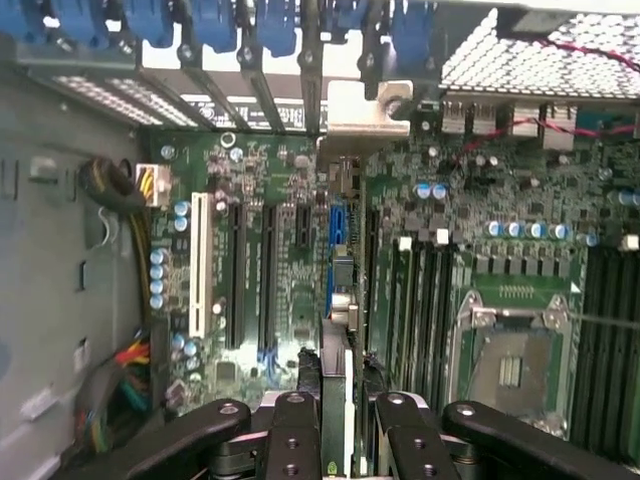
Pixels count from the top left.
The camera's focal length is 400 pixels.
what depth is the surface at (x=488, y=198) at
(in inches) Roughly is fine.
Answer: 10 inches.
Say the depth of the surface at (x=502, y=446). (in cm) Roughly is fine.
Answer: That's 9 centimetres.
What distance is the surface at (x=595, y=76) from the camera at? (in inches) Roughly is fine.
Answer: It's 7 inches away.
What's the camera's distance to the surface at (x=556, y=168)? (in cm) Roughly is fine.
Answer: That's 24 centimetres.
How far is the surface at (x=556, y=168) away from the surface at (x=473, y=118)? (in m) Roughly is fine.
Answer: About 0.07 metres.
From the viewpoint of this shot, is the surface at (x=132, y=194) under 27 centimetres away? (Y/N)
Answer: Y
